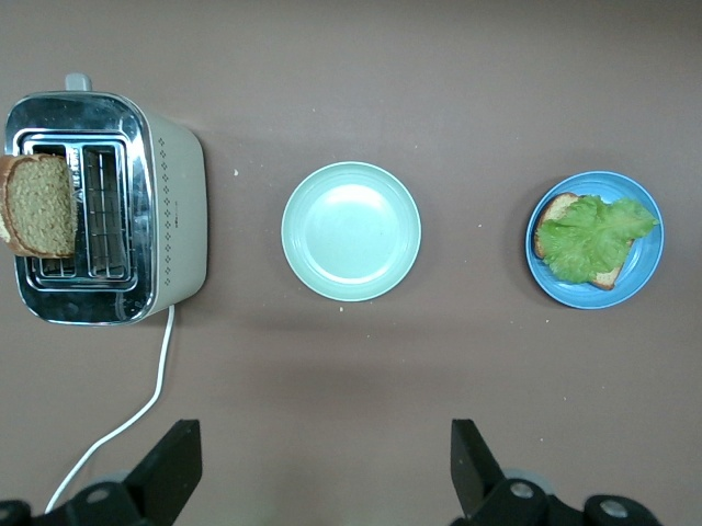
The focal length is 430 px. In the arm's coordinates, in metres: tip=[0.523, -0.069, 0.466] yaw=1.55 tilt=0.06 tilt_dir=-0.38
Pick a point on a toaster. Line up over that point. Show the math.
Toaster: pixel (137, 262)
Going straight down, the gripper lands at: (354, 263)
Error right in the picture ≈ -0.230 m
Error up in the picture ≈ 0.029 m
Picture right, in the arm's axes = (cos(yaw), sin(yaw)) = (cos(1.55), sin(1.55)) = (0.021, 1.000)
Picture up, in the arm's axes = (-sin(yaw), cos(yaw)) = (-1.000, 0.021)
Move = error right × picture right + error up × picture up = -0.230 × (0.021, 1.000) + 0.029 × (-1.000, 0.021) = (-0.034, -0.229) m
Goal = tip + move = (0.523, -0.069) + (-0.034, -0.229) = (0.489, -0.298) m
Distance to move = √((-0.034)² + (-0.229)²) = 0.232 m
Lined up already (within 0.02 m)? 0.232 ≥ 0.02, so no
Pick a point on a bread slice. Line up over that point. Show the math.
Bread slice: pixel (37, 205)
Going straight down, the gripper lands at: (354, 263)
Error right in the picture ≈ -0.318 m
Error up in the picture ≈ 0.092 m
Picture right, in the arm's axes = (cos(yaw), sin(yaw)) = (cos(1.55), sin(1.55)) = (0.021, 1.000)
Picture up, in the arm's axes = (-sin(yaw), cos(yaw)) = (-1.000, 0.021)
Move = error right × picture right + error up × picture up = -0.318 × (0.021, 1.000) + 0.092 × (-1.000, 0.021) = (-0.099, -0.316) m
Goal = tip + move = (0.523, -0.069) + (-0.099, -0.316) = (0.424, -0.385) m
Distance to move = √((-0.099)² + (-0.316)²) = 0.331 m
Lined up already (within 0.02 m)? 0.331 ≥ 0.02, so no
